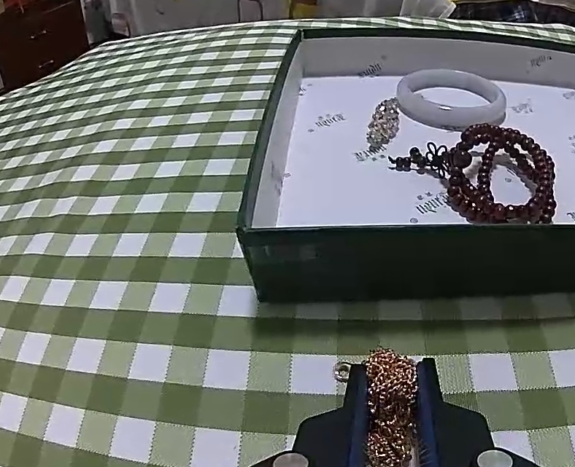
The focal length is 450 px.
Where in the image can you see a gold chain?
[390, 413]

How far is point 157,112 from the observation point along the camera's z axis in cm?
29.6

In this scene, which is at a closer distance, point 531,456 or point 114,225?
point 531,456

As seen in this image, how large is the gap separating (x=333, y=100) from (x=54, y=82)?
1.025 feet

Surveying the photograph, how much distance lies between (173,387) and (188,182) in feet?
0.376

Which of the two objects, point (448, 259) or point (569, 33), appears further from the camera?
point (569, 33)

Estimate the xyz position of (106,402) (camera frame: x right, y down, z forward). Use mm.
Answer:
(-65, 55, 137)

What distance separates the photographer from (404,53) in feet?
0.952

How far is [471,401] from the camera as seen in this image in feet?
0.398

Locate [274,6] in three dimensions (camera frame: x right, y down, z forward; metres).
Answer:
(-0.042, -0.413, 0.745)

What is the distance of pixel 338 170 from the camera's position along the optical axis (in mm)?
215

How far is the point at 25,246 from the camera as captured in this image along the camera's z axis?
20.6 centimetres

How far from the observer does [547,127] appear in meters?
0.236

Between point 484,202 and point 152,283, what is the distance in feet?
0.471

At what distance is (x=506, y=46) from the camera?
27.5 centimetres

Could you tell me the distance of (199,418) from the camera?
0.130m

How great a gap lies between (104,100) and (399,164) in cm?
25.2

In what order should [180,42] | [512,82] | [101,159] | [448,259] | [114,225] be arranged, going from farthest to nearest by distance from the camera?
[180,42]
[512,82]
[101,159]
[114,225]
[448,259]
